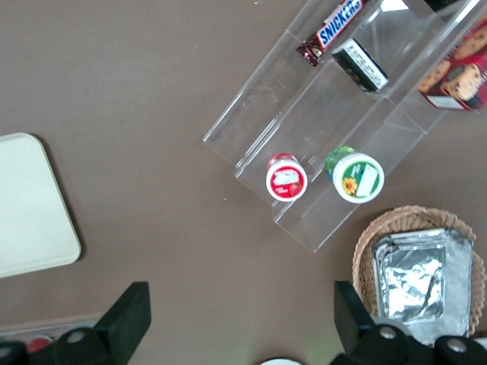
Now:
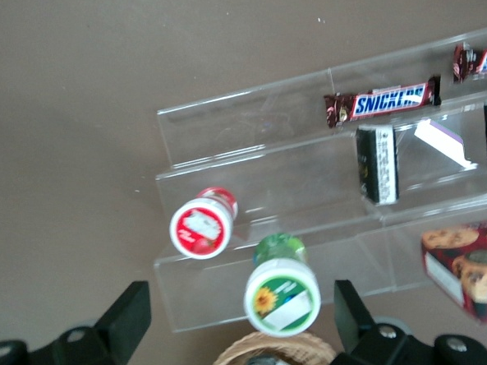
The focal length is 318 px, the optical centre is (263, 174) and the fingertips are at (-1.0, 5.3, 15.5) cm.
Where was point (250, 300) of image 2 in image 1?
[341, 190]
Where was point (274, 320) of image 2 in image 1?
[362, 192]
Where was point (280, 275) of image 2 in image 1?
[348, 166]
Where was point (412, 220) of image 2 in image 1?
[408, 83]
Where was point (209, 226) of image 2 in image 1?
[290, 175]
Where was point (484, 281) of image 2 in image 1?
[462, 86]
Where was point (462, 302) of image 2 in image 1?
[462, 106]
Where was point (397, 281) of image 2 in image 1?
[423, 127]
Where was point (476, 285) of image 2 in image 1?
[459, 91]
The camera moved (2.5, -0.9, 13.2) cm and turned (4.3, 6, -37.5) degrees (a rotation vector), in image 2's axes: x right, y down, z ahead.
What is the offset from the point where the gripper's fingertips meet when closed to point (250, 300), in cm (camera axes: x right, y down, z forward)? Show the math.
Match in image 1: (341, 190)
Lens distortion: small
Corrected for the turn = (341, 190) rotated by (-4.3, -6, 37.5) degrees = (276, 246)
Shift in y = 246 − 300 = -54 px
Pixels from centre = 246 − 174 = 72 px
Depth = (focal length × move down − pixels from centre × move ahead) ÷ shift = (318 × (-0.9) − 72 × 13.2) ÷ (-54) = (-286.2 − 950.4) ÷ (-54) = -1236.6 ÷ (-54) = 22.9 cm
Right of the camera = (x − centre x) × depth ÷ focal length = (250 − 263) × 22.9 ÷ 318 = -0.9 cm
Down from the camera = (y − centre y) × depth ÷ focal length = (300 − 174) × 22.9 ÷ 318 = 9.1 cm
Offset = (right, down, depth) − fingertips = (-0.9, 9.1, 22.9) − (-1.0, 5.3, 15.5) = (0.1, 3.8, 7.4) cm
Between the fingers? no
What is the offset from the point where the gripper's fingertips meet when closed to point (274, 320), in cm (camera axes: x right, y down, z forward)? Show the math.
Match in image 1: (362, 192)
Lens distortion: small
Corrected for the turn = (362, 192) rotated by (-4.3, -6, 37.5) degrees = (292, 260)
Shift in y = 260 − 320 = -60 px
Pixels from centre = 260 − 174 = 86 px
Depth = (focal length × move down − pixels from centre × move ahead) ÷ shift = (318 × (-0.9) − 86 × 13.2) ÷ (-60) = (-286.2 − 1135.2) ÷ (-60) = -1421.4 ÷ (-60) = 23.7 cm
Right of the camera = (x − centre x) × depth ÷ focal length = (274 − 263) × 23.7 ÷ 318 = 0.8 cm
Down from the camera = (y − centre y) × depth ÷ focal length = (320 − 174) × 23.7 ÷ 318 = 10.9 cm
Offset = (right, down, depth) − fingertips = (0.8, 10.9, 23.7) − (-1.0, 5.3, 15.5) = (1.8, 5.6, 8.2) cm
Between the fingers? no
